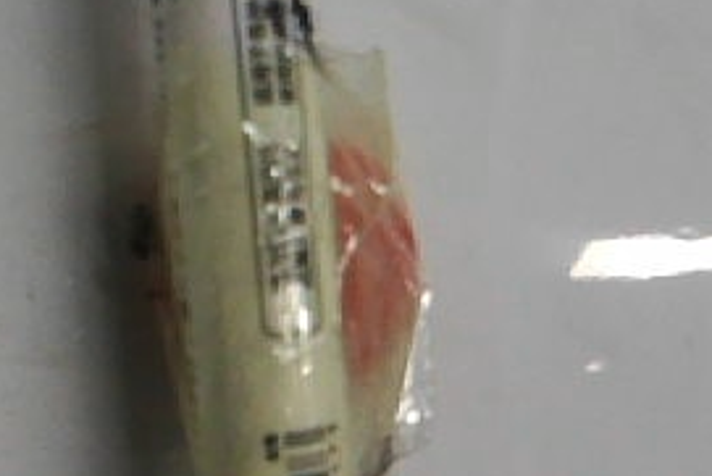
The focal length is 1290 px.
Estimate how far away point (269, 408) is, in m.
0.12
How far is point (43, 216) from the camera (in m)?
0.13
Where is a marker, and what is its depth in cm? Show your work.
Pixel: (245, 148)
Endpoints: (183, 347), (340, 332)
Apparent size = √((340 - 183)² + (347 - 332)²) = 158 px
Physical size ≈ 1.5 cm
Distance from the camera = focal length · physical size / apparent size = 1290 · 1.5 / 158 = 12.2 cm
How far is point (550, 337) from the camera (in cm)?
15.2
